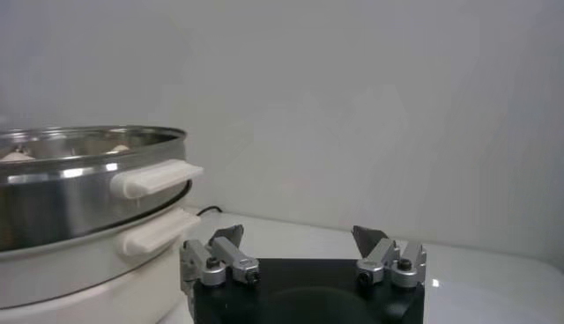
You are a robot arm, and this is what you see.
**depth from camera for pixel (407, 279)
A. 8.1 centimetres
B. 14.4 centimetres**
B

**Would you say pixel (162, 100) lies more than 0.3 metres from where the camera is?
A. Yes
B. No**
A

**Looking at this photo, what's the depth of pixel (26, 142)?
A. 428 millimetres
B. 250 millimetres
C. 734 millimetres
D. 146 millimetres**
A

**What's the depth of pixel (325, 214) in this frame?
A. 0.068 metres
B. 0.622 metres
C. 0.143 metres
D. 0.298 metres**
B

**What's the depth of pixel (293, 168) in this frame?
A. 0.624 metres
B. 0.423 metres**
A

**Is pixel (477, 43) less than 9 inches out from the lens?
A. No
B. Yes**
A

